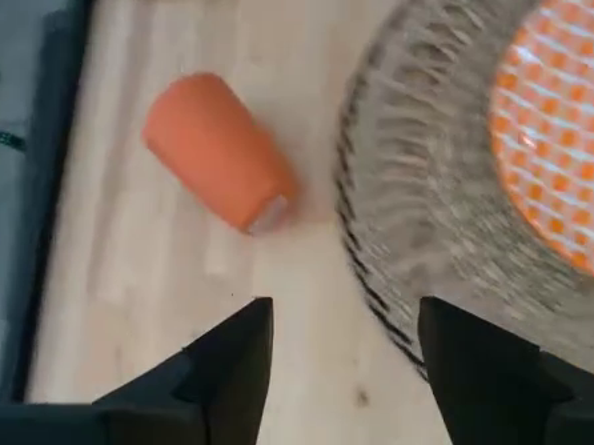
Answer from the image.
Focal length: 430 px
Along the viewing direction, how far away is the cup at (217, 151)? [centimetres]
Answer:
28.7 cm.
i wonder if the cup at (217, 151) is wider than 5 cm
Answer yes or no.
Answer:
Yes.
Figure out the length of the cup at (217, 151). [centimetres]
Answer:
12.5 cm.
